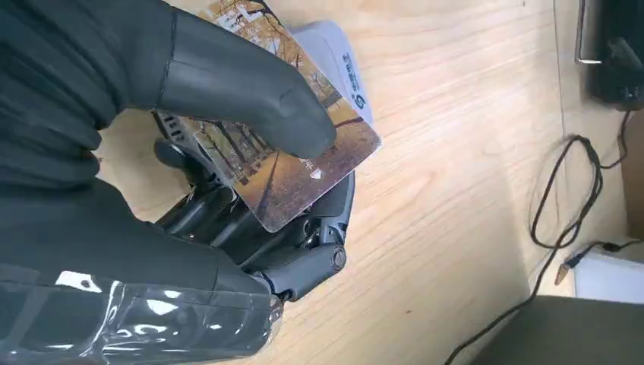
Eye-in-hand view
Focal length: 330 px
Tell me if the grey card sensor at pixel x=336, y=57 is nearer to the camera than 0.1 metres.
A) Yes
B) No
B) No
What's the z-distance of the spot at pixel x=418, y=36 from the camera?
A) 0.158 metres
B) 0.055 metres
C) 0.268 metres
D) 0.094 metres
C) 0.268 metres
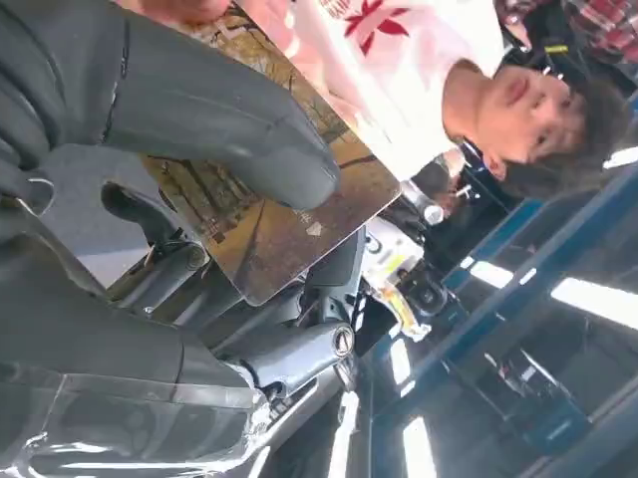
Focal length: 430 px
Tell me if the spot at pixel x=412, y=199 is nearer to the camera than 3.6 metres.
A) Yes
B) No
A) Yes
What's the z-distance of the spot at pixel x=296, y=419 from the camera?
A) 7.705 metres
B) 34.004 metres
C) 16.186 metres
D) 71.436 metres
A) 7.705 metres
